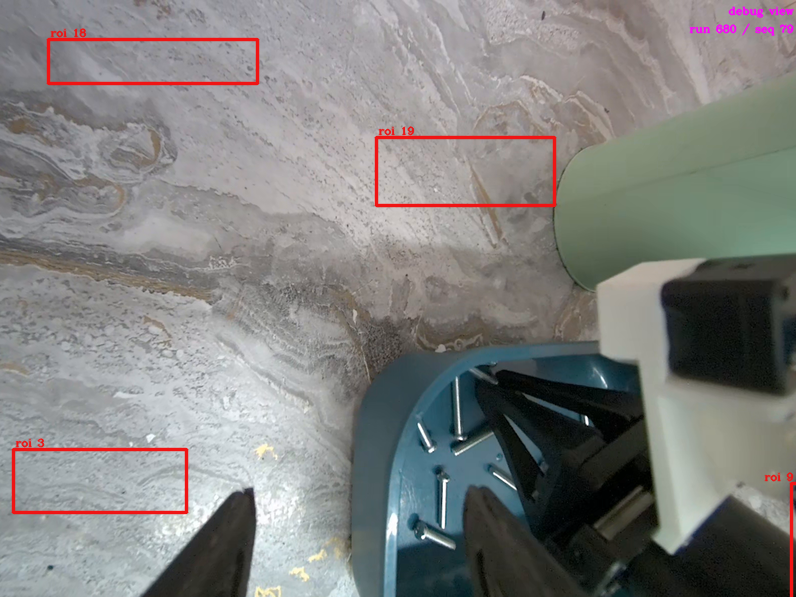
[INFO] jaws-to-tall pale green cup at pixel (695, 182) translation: Right: 16.7 cm, up: 6.5 cm, forward: 11.4 cm
